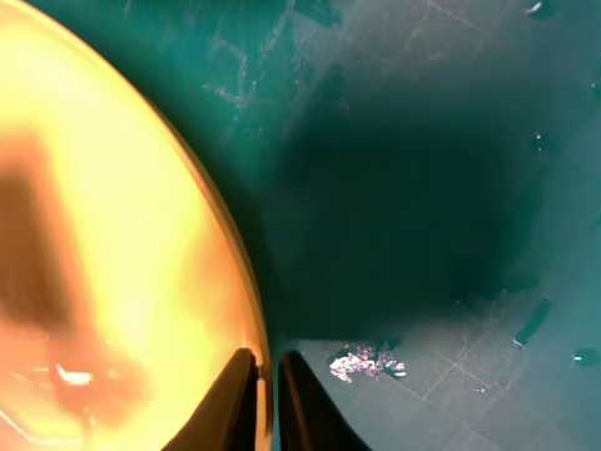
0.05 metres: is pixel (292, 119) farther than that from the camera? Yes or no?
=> yes
